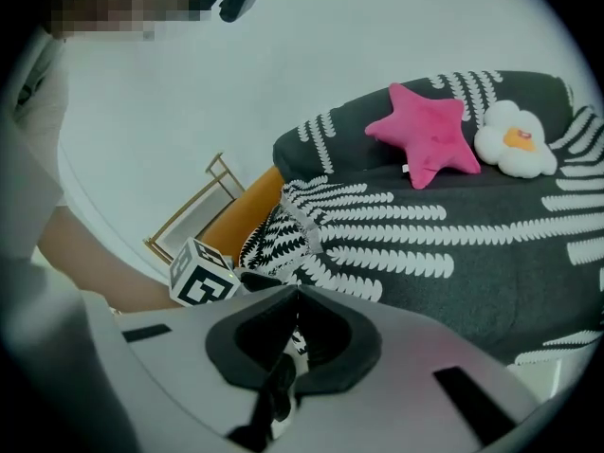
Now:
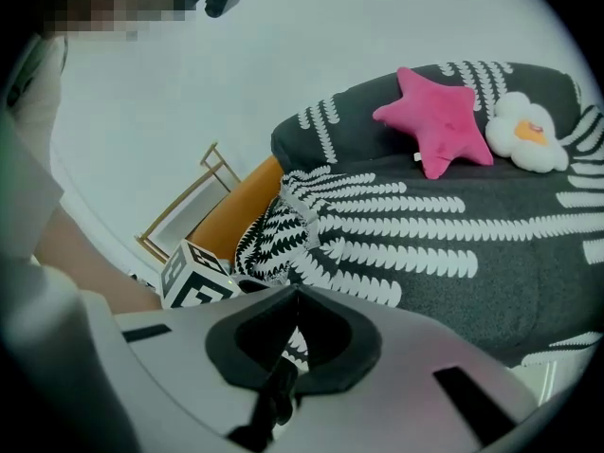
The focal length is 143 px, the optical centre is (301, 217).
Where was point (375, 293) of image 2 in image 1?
[359, 290]
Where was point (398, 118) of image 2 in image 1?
[388, 133]
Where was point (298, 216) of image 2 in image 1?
[296, 223]
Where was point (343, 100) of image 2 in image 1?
[339, 115]
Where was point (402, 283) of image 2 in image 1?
[383, 282]
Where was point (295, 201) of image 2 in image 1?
[294, 209]
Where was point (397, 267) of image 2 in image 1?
[380, 268]
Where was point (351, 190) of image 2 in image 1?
[344, 200]
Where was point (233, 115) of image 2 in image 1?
[238, 126]
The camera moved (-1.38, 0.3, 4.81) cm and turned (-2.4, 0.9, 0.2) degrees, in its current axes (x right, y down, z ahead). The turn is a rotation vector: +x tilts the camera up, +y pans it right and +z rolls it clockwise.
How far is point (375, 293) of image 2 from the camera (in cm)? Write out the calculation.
Match in image 1: (359, 290)
Lens distortion: too large to triangulate
Depth by eye ≈ 21.0 cm
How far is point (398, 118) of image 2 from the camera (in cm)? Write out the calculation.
Match in image 1: (388, 133)
Lens distortion: too large to triangulate
Depth by eye ≈ 30.6 cm
